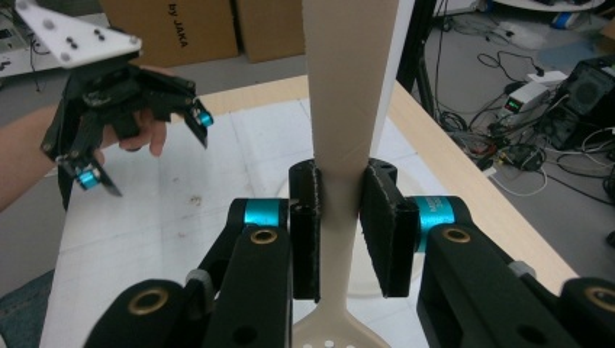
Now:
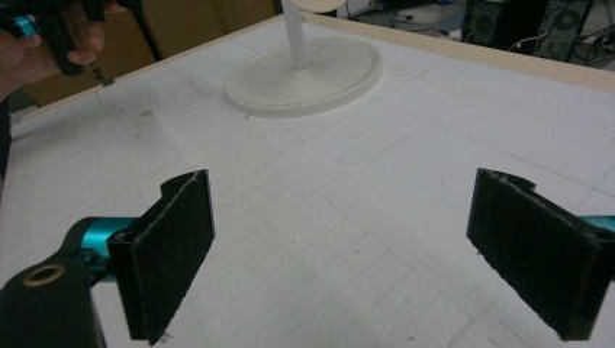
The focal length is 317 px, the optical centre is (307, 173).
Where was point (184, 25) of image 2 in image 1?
out of view
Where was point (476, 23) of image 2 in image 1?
[578, 88]
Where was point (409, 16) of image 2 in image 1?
[510, 32]
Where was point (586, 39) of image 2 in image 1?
out of view
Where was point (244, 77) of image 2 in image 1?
hidden
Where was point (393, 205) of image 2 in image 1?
out of view
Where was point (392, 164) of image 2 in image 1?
out of view
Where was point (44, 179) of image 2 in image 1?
[91, 259]
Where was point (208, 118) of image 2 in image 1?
hidden
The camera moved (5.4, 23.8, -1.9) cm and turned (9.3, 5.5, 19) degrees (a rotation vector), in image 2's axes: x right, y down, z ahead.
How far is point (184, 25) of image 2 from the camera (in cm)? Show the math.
Match in image 1: out of view, so can't triangulate
Depth by eye: about 177.3 cm
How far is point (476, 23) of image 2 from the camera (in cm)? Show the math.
Match in image 1: (578, 88)
Lens distortion: small
With the camera's turn undone = (578, 88) rotated by (-9.3, -5.5, -19) degrees = (490, 75)
Parallax in y = 75 - 23 = 52 px
Pixels from centre = 75 - 173 = -98 px
Depth = (focal length * move down - pixels from centre * move ahead) / parallax = (317 * 23.8 - (-98) * (-1.9)) / 52 = (7544.6 - 186.2) / 52 = 7358.4 / 52 = 141.5 cm
